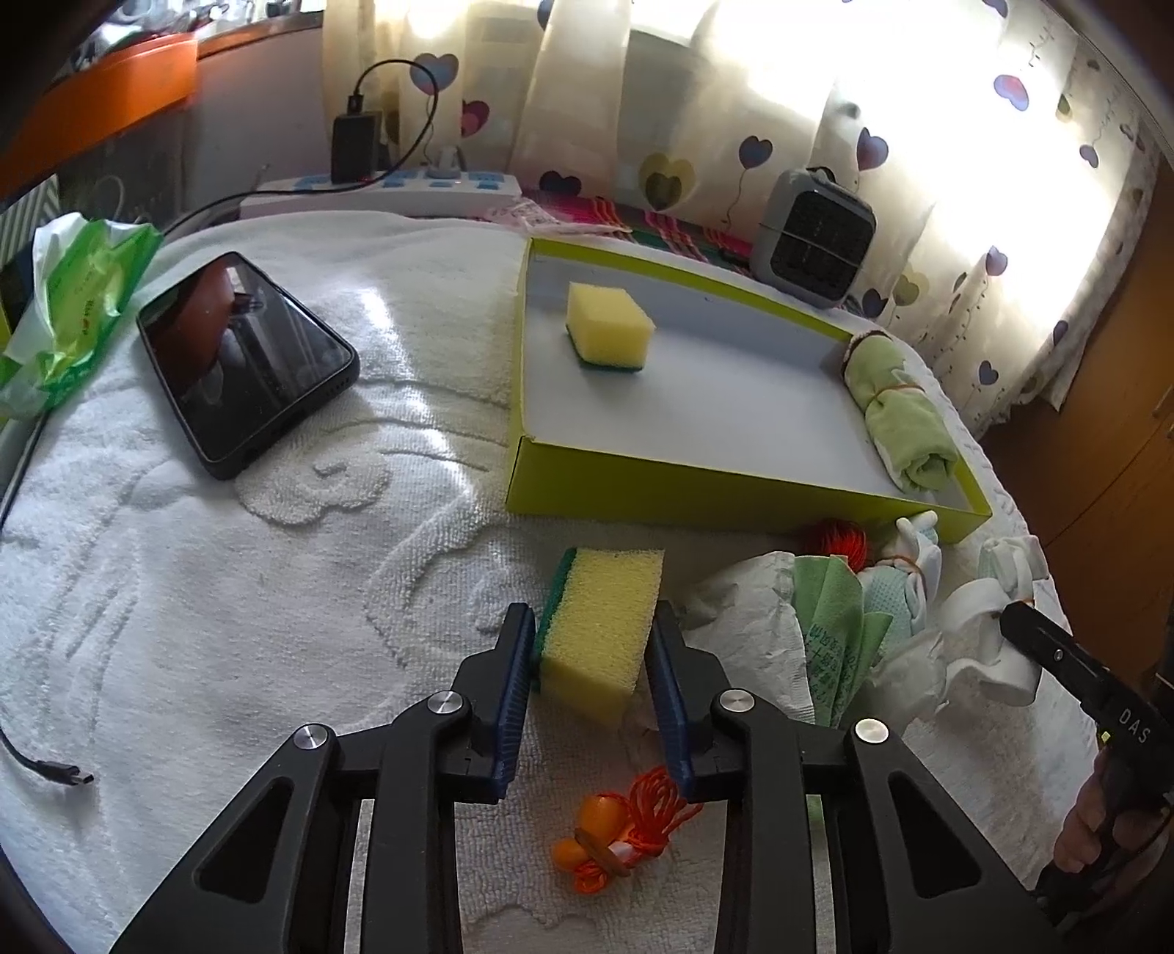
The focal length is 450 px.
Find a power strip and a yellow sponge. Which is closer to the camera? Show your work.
Power strip: at (405, 194), depth ≈ 28.4 cm
Yellow sponge: at (601, 604), depth ≈ 10.8 cm
Comparison: 10.8 < 28.4
Closer: yellow sponge
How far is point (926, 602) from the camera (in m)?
0.140
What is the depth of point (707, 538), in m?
0.164
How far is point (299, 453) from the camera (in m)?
0.139
